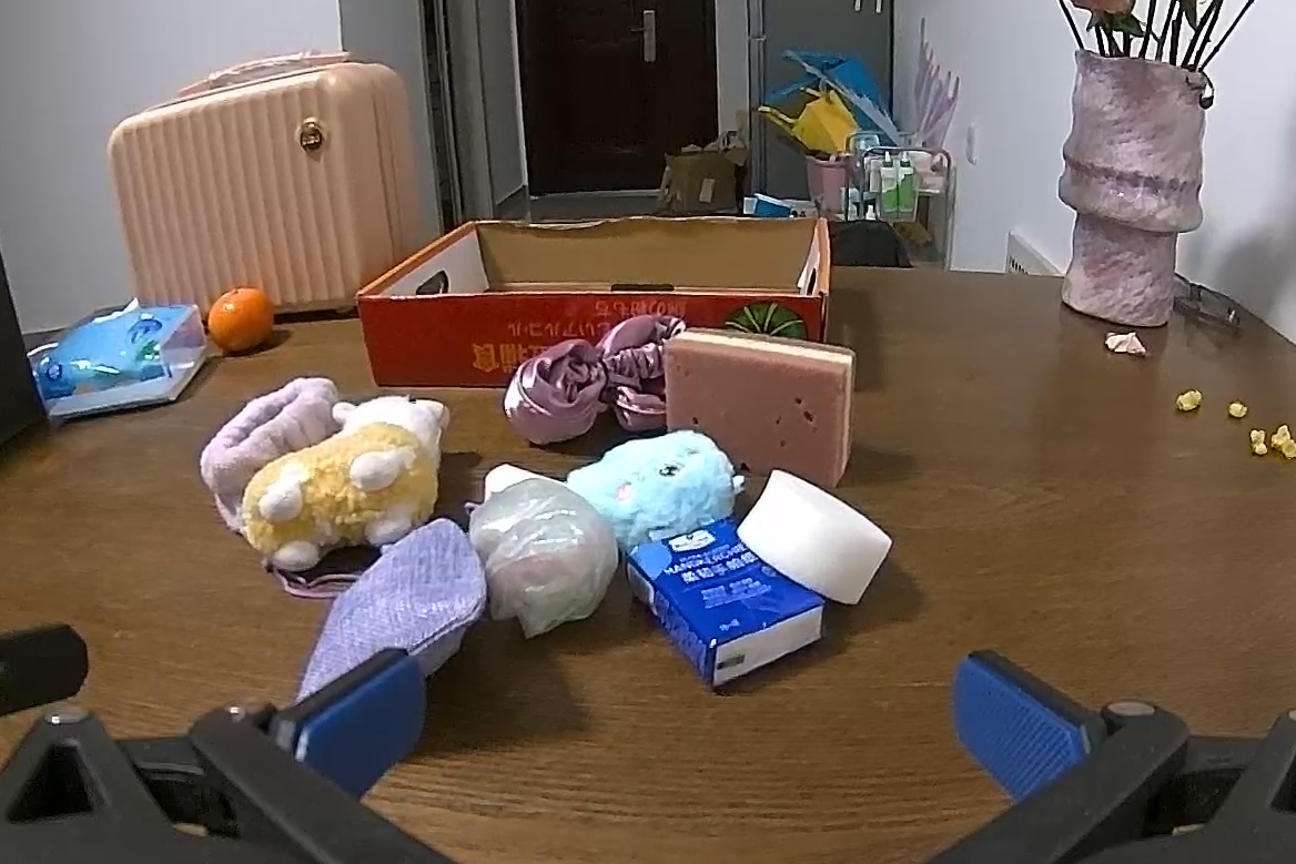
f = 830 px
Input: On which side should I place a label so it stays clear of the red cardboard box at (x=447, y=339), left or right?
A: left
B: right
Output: B
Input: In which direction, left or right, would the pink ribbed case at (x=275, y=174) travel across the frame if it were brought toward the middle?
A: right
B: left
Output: A
